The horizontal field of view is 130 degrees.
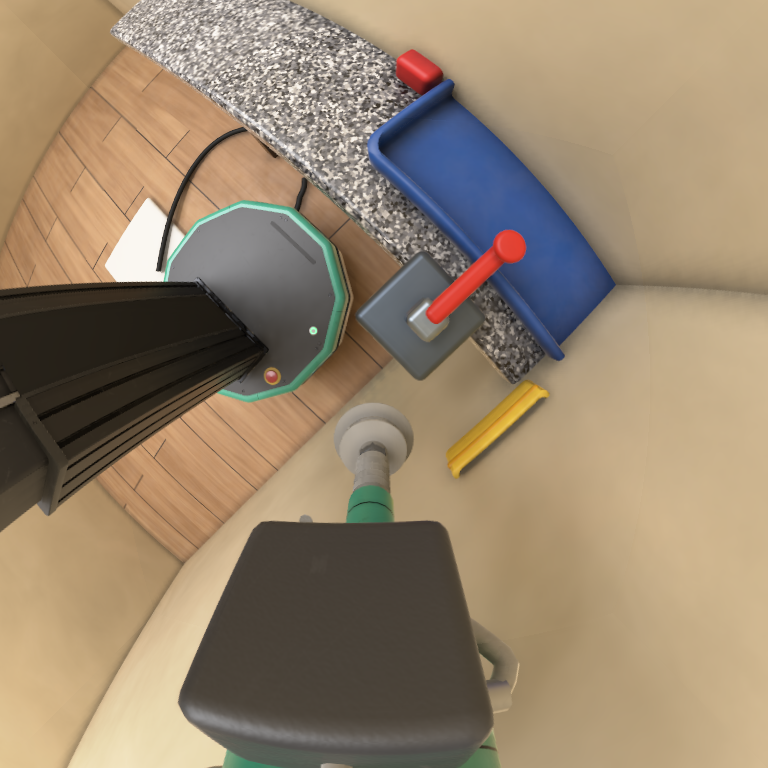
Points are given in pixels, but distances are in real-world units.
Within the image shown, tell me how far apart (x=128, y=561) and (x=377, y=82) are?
6.128ft

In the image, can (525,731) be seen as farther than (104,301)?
No

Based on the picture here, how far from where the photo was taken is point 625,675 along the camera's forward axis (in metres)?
0.076

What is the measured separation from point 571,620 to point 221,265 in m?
0.950

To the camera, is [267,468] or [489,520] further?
[267,468]

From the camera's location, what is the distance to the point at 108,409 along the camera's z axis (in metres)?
0.313

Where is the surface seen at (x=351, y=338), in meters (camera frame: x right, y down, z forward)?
(-0.106, -0.148, 1.090)

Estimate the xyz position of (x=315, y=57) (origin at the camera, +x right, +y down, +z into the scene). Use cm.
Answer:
(-7.9, -37.5, 25.4)

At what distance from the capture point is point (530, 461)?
244 millimetres

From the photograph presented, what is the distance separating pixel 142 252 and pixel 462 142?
1224mm

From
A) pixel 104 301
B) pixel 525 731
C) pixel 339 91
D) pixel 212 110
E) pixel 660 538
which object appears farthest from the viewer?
pixel 212 110

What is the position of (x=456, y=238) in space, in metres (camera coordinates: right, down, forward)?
(0.067, -0.134, 0.287)

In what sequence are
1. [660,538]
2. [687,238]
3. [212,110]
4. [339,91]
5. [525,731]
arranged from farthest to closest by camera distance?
[212,110] > [339,91] > [687,238] > [660,538] > [525,731]

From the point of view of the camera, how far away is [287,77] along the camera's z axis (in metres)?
0.261

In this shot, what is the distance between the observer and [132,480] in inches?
49.16

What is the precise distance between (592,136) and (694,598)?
0.979 feet

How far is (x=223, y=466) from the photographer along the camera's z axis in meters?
1.216

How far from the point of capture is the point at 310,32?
0.793 ft

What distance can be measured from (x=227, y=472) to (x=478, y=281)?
127.7cm

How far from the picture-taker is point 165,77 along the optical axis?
2.577ft

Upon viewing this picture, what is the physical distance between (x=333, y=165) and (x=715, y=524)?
1.333 feet

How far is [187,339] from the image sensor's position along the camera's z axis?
0.570m

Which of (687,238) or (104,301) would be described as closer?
(687,238)
